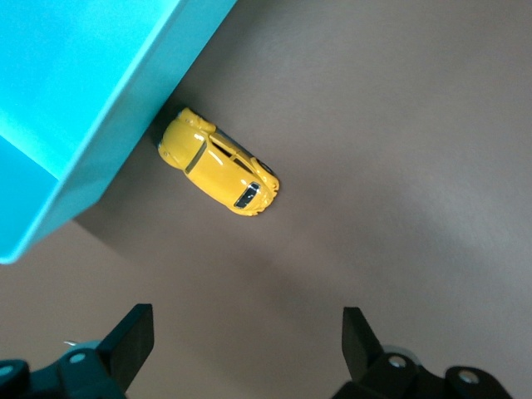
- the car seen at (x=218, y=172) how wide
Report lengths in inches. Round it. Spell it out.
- two inches
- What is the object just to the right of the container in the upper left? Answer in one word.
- Car
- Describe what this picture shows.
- A yellow toy car sits on a grey-brown surface beside a bright blue plastic container, with two black gripper fingers at the bottom edge.
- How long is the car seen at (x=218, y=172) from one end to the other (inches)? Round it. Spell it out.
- four inches
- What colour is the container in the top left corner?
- The container is bright blue.
